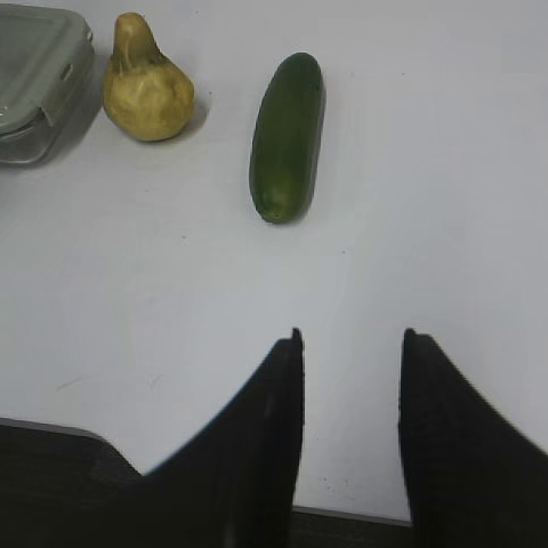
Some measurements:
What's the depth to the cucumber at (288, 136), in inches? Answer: Approximately 16.4 in.
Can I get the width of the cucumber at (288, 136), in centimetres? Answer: Approximately 5.4 cm.
